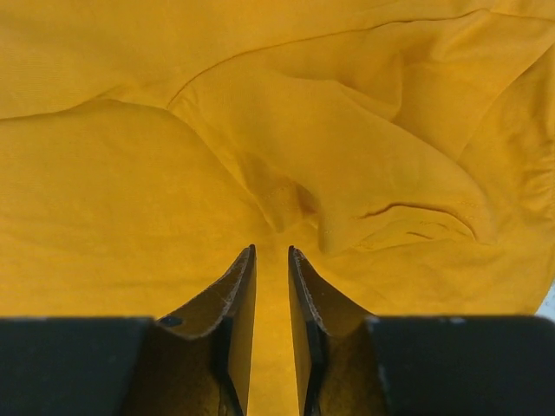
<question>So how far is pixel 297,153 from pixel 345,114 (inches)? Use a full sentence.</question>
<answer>The real-world distance between pixel 297,153 and pixel 345,114 is approximately 1.1 inches.</answer>
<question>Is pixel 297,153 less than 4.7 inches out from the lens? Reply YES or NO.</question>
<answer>NO</answer>
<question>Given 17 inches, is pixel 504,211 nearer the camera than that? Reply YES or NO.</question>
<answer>YES</answer>
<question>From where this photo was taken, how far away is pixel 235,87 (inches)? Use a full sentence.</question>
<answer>From where the picture was taken, pixel 235,87 is about 6.4 inches away.</answer>
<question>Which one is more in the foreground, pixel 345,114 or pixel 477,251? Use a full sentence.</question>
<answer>Of pixel 345,114 and pixel 477,251, nearest the camera position is pixel 345,114.</answer>
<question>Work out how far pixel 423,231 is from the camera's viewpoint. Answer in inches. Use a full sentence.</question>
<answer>In this image, the depth of pixel 423,231 is roughly 7.4 inches.</answer>
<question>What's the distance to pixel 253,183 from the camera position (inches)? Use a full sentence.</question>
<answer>The range from the camera to pixel 253,183 is 6.8 inches.</answer>
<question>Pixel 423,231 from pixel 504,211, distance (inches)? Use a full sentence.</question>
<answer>In the real scene, pixel 423,231 and pixel 504,211 are separated by 2.2 inches, point to point.</answer>
